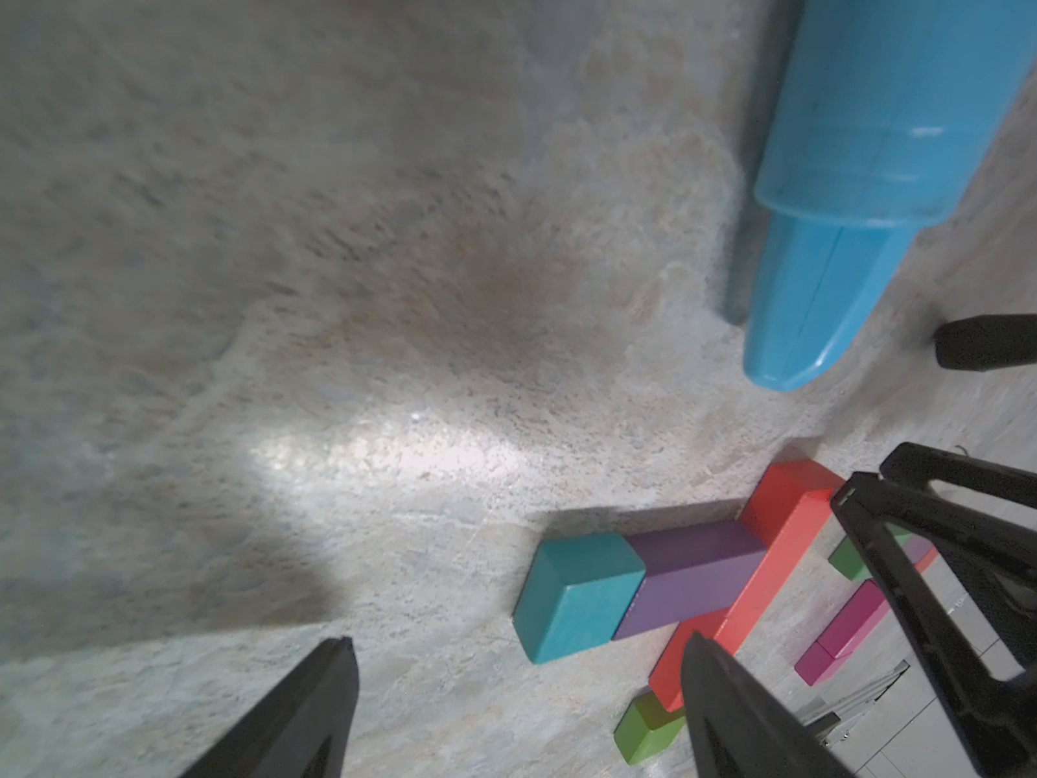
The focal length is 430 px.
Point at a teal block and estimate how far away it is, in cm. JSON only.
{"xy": [584, 579], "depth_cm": 11.2}
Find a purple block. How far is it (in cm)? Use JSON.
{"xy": [700, 560], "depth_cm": 13.6}
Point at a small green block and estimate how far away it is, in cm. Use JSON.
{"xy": [649, 727], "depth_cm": 20.1}
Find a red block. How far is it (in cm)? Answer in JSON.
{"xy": [787, 511], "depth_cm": 14.9}
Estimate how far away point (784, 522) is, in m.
0.150
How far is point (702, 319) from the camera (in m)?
0.104
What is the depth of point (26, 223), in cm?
4.9
